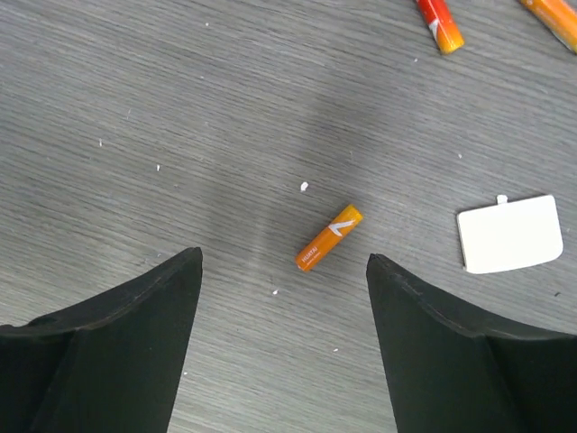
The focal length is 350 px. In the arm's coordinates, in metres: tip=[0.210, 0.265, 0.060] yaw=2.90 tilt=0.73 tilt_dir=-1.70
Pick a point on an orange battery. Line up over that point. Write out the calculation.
Orange battery: at (347, 220)
Going straight down, the gripper lands at: (293, 237)
Gap right in the picture ≈ 0.029 m
Gap up in the picture ≈ 0.010 m
Picture right, in the arm's axes = (cos(yaw), sin(yaw)) = (cos(2.90), sin(2.90)) = (-0.971, 0.239)
Picture up, in the arm's axes = (-sin(yaw), cos(yaw)) = (-0.239, -0.971)
Move = gap right · picture right + gap up · picture up = 0.029 · (-0.971, 0.239) + 0.010 · (-0.239, -0.971) = (-0.031, -0.003) m
Target = tip + move = (0.210, 0.265) + (-0.031, -0.003) = (0.179, 0.262) m
Length of the move = √((-0.031)² + (-0.003)²) = 0.031 m
Lined up before the move (within 0.02 m)? 0.031 ≥ 0.02, so no
